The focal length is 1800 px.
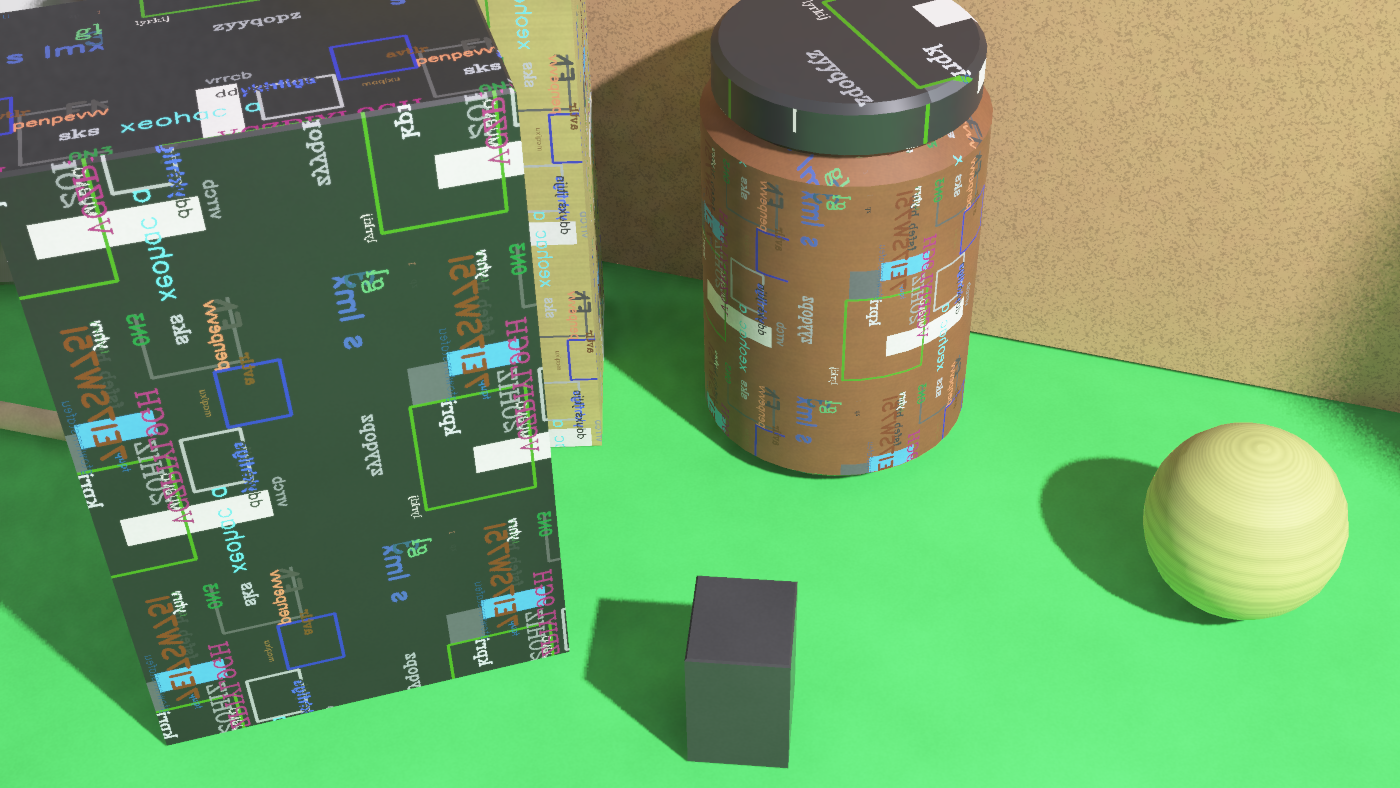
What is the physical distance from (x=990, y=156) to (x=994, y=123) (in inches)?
0.43

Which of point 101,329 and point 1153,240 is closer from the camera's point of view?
point 101,329

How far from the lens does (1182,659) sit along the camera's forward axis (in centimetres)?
44.7

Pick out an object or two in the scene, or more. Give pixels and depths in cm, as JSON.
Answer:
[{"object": "jar", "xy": [841, 226], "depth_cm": 43.7}]

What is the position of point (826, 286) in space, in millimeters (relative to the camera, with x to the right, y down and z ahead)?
(32, -27, 450)

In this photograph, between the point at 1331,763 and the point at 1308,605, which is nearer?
the point at 1331,763

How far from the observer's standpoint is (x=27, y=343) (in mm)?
551

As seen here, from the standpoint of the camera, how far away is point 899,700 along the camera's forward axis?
0.439 meters

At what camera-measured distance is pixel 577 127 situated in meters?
0.441

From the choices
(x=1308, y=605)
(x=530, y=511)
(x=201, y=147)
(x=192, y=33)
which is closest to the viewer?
(x=201, y=147)

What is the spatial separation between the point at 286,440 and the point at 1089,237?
243mm

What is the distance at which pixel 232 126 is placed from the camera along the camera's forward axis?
1.106 ft

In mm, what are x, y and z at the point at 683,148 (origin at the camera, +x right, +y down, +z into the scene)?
(-5, -73, 537)

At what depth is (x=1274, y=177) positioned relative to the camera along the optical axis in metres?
0.480

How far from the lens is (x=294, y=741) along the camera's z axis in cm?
43.2

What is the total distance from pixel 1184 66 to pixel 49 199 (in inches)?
11.27

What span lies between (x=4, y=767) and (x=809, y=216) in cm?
23.3

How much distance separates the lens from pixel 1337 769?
42.1cm
